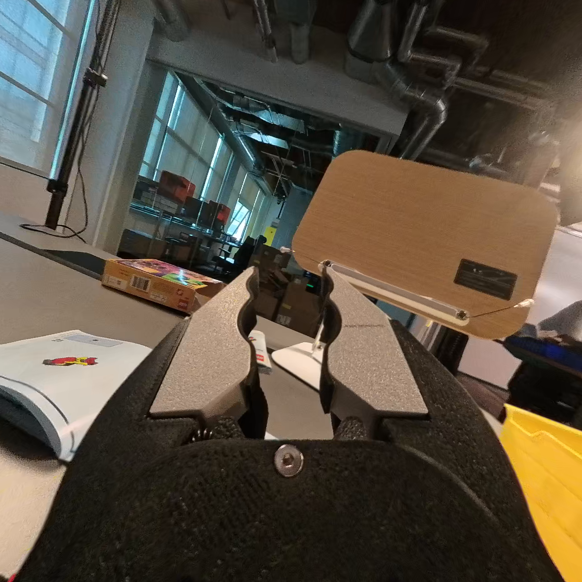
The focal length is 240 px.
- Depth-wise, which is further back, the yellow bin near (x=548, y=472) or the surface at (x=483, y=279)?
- Of the yellow bin near (x=548, y=472) and the surface at (x=483, y=279), the one with the larger depth is the surface at (x=483, y=279).
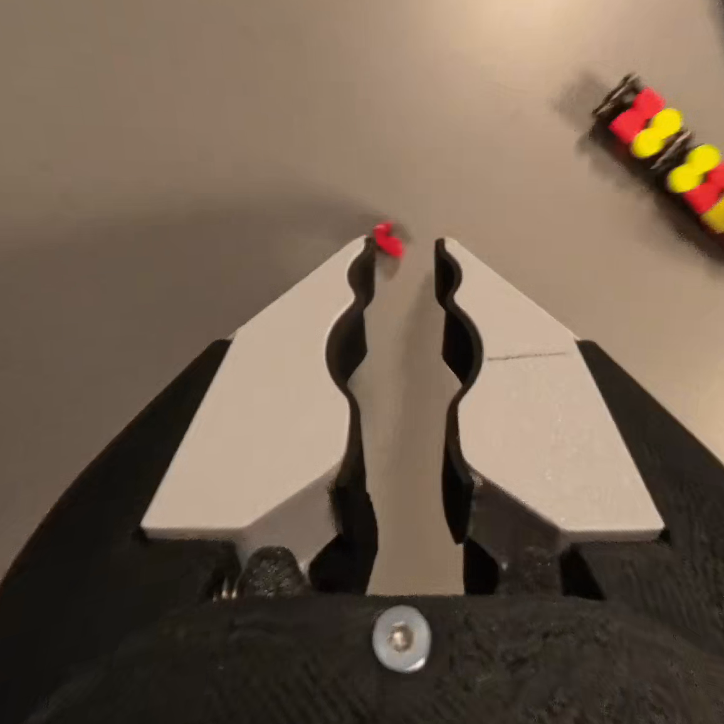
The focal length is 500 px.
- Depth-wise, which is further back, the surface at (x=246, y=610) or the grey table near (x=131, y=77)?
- Of the surface at (x=246, y=610) and the grey table near (x=131, y=77), the one with the larger depth is the grey table near (x=131, y=77).
